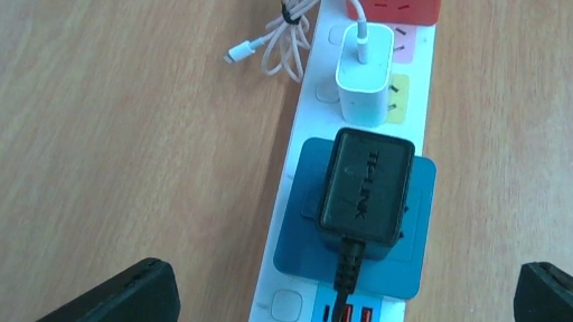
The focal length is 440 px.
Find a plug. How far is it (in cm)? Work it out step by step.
Pixel: (366, 58)
Opposite edges: (336, 72), (389, 76)
Size in pixels = √((389 - 336)² + (76 - 72)²) = 53 px
Actual size ≈ 2.8 cm
Depth = focal length · actual size / size in pixels = 440 · 2.8 / 53 = 23.2 cm
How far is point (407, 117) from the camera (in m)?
0.260
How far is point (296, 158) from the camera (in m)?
0.256
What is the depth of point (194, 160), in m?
0.293
